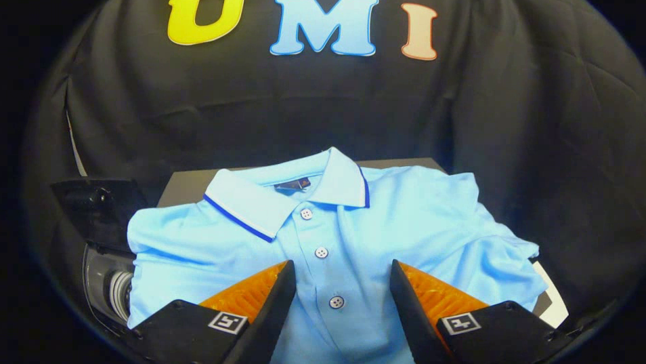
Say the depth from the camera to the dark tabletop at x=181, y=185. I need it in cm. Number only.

23.6

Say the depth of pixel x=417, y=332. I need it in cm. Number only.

6.9

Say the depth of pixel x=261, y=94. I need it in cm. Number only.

67.4

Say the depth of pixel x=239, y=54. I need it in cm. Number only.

57.2

